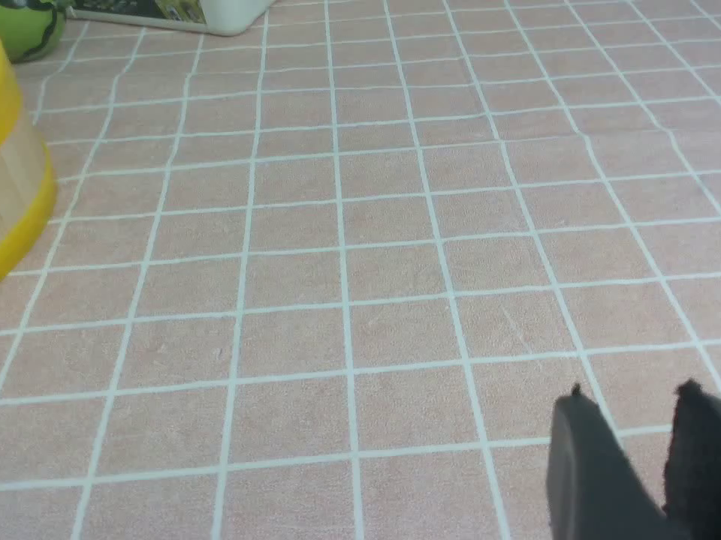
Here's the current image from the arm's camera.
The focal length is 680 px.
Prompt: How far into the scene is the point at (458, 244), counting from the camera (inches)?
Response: 13.6 inches.

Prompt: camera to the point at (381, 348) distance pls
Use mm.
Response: 297 millimetres.

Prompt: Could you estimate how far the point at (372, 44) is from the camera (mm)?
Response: 515 millimetres.

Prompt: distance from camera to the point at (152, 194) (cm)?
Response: 38.9 centimetres.

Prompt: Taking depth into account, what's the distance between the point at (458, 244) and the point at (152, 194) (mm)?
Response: 177 millimetres.

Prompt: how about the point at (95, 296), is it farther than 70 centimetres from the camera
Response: No.

